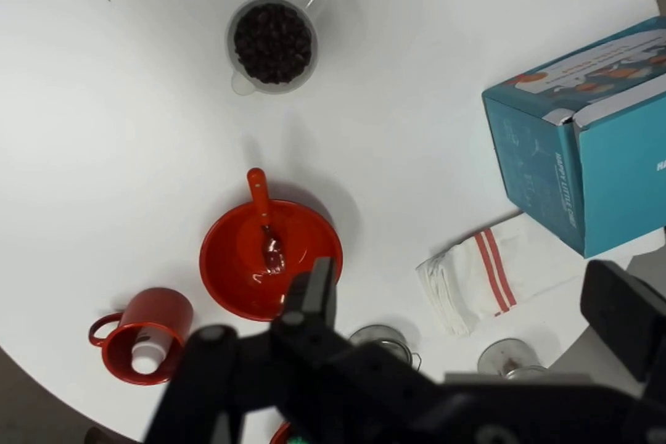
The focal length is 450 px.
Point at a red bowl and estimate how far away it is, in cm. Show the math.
Position in the image: (247, 290)
Edge pixels: (208, 290), (325, 220)
Size in the image = sqrt((325 - 208)^2 + (290 - 220)^2) = 136 px
Actual size: about 15.8 cm
Distance from the camera = focal length * actual size / size in the image = 450 * 15.8 / 136 = 52.3 cm
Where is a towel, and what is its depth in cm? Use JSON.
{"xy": [513, 261], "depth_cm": 64.6}
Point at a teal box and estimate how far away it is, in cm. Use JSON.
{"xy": [628, 125], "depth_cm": 37.9}
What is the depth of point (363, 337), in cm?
65.2
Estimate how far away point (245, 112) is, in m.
0.498
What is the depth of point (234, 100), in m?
0.491
